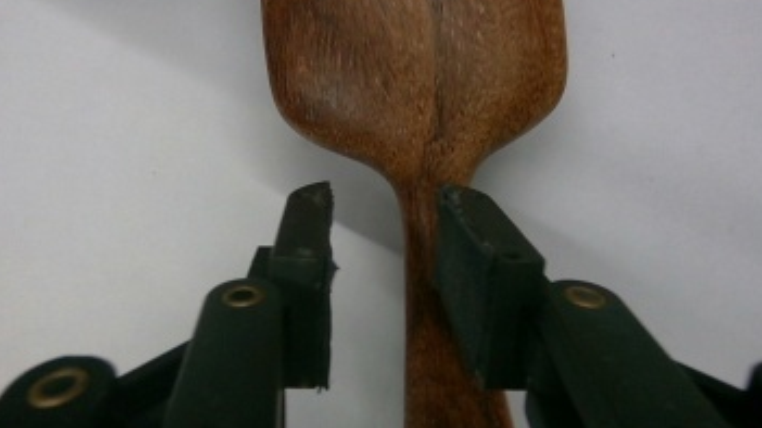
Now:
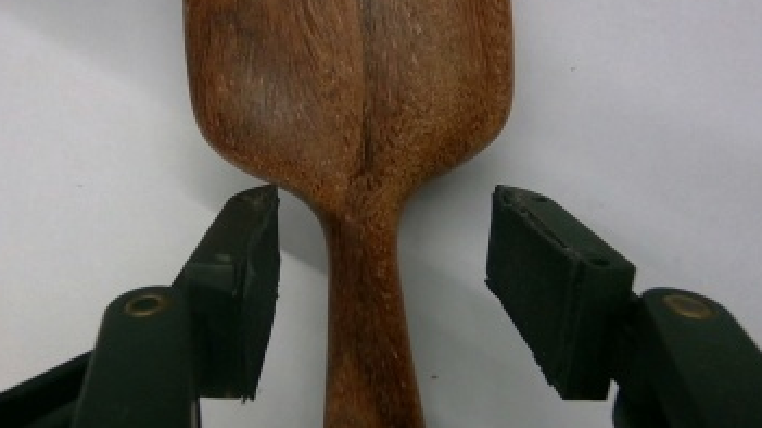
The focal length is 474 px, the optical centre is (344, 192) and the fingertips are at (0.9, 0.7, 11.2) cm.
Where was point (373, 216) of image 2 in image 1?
[447, 180]
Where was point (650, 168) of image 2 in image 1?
[697, 142]
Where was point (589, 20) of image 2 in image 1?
[627, 9]
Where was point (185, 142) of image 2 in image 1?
[254, 131]
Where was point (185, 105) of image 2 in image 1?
[261, 89]
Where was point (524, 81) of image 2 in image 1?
[574, 61]
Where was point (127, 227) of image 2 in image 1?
[201, 211]
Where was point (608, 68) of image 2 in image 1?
[649, 51]
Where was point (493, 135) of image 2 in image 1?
[553, 105]
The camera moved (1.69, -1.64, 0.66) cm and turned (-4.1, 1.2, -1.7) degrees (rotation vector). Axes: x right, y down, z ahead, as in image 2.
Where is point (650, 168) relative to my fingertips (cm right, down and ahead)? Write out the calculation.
Same point in image 1: (697, 142)
Lens distortion: small
With the camera's turn undone = (697, 142) rotated by (4.1, -1.2, 1.7) degrees = (687, 119)
Disparity in y = 119 - 168 = -49 px
Pixels from centre = 119 - 192 = -73 px
Depth = (focal length * move down - pixels from centre * move ahead) / disparity = (474 * (-1.64) - (-73) * 0.66) / (-49) = (-777.36 - (-48.18)) / (-49) = -729.18 / (-49) = 14.9 cm
Right of the camera = (x - centre x) * depth / focal length = (650 - 344) * 14.9 / 474 = 9.6 cm
Down from the camera = (y - centre y) * depth / focal length = (168 - 192) * 14.9 / 474 = -0.8 cm
Offset = (right, down, depth) - fingertips = (9.6, -0.8, 14.9) - (0.9, 0.7, 11.2) = (8.7, -1.5, 3.7) cm
Would closing now pinch that exact spot? no
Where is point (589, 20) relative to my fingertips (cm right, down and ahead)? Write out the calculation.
Same point in image 1: (627, 9)
Lens distortion: small
With the camera's turn undone = (627, 9) rotated by (4.1, -1.2, 1.7) degrees = (628, -20)
Disparity in y = -20 - 20 = -40 px
Pixels from centre = -20 - 192 = -212 px
Depth = (focal length * move down - pixels from centre * move ahead) / disparity = (474 * (-1.64) - (-212) * 0.66) / (-40) = (-777.36 - (-139.92)) / (-40) = -637.44 / (-40) = 15.9 cm
Right of the camera = (x - centre x) * depth / focal length = (589 - 344) * 15.9 / 474 = 8.2 cm
Down from the camera = (y - centre y) * depth / focal length = (20 - 192) * 15.9 / 474 = -5.8 cm
Offset = (right, down, depth) - fingertips = (8.2, -5.8, 15.9) - (0.9, 0.7, 11.2) = (7.3, -6.5, 4.7) cm
Would closing now pinch that exact spot? no
